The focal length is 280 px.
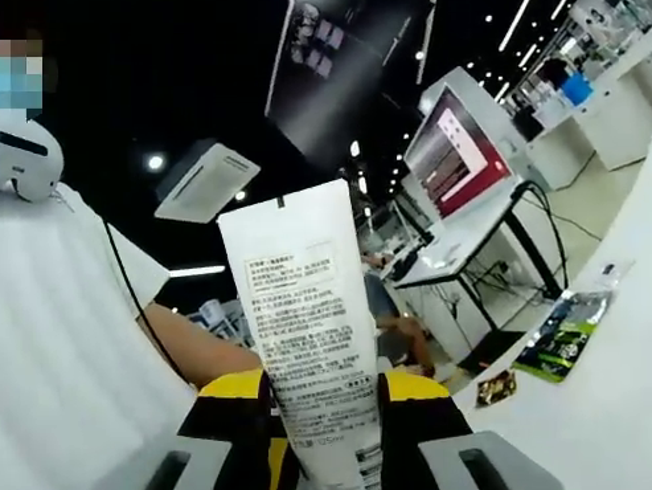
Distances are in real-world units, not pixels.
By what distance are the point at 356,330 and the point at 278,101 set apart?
88.2 centimetres

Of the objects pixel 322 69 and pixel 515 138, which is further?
pixel 515 138

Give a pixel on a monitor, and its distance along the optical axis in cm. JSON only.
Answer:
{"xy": [462, 163], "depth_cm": 55.6}

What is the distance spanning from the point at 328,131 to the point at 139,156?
2.29 metres

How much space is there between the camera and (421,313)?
1.76m

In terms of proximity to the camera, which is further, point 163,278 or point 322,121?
point 322,121

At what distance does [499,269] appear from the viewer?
73.16 inches

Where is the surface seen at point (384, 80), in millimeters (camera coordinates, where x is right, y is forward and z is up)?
(128, 532, 364)

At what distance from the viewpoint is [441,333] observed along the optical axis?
167.8 cm

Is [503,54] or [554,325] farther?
[503,54]

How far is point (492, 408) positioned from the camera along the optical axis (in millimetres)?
269

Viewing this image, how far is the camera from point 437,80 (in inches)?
162.05

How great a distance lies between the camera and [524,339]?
0.34m

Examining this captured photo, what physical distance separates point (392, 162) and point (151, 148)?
4.40 meters

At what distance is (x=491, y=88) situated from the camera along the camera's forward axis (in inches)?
160.46

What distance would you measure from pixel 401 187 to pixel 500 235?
386.4cm

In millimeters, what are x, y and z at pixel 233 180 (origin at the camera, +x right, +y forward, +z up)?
(-982, 2815, 686)

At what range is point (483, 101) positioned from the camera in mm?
3614

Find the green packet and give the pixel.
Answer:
[566, 331]
